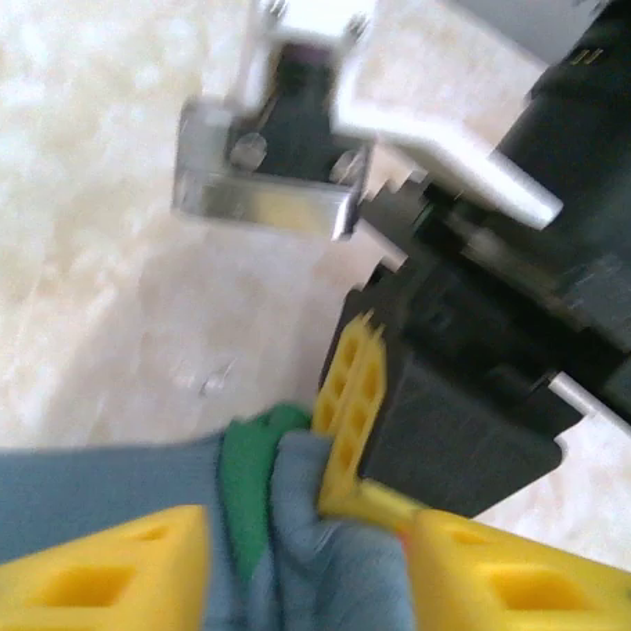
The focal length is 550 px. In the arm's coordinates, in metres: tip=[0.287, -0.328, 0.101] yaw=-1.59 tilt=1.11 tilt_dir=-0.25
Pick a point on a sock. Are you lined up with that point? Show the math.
Sock: pixel (313, 594)
Spot straight below the gripper: (186, 605)
Offset right in the image ≈ 0.029 m
Offset up in the image ≈ 0.002 m
Image right, in the arm's axes = (cos(yaw), sin(yaw)) = (cos(-1.59), sin(-1.59)) = (-0.019, -1.000)
Image up, in the arm's axes = (-sin(yaw), cos(yaw)) = (1.000, -0.019)
Move = offset right * image right + offset up * image up = 0.029 * (-0.019, -1.000) + 0.002 * (1.000, -0.019) = (0.001, -0.029) m
Goal = tip + move = (0.287, -0.328) + (0.001, -0.029) = (0.288, -0.357) m
Distance to move = sqrt(0.001^2 + (-0.029)^2) = 0.029 m
Lined up (within 0.02 m)? 0.029 >= 0.02, so no
